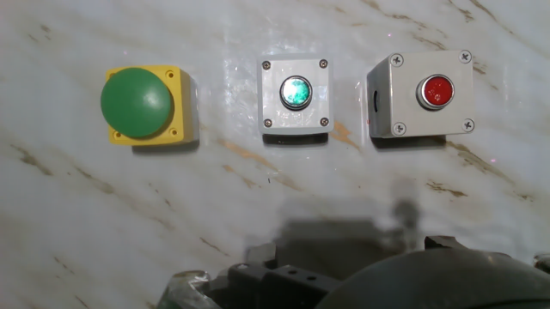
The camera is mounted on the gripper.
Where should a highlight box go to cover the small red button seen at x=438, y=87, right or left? right
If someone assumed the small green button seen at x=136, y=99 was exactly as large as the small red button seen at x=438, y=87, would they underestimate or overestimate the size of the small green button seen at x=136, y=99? underestimate
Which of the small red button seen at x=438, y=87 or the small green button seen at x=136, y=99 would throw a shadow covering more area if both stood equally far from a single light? the small green button
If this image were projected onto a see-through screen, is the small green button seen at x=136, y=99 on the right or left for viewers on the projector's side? left
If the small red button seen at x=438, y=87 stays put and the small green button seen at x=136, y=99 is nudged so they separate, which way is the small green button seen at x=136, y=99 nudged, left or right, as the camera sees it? left
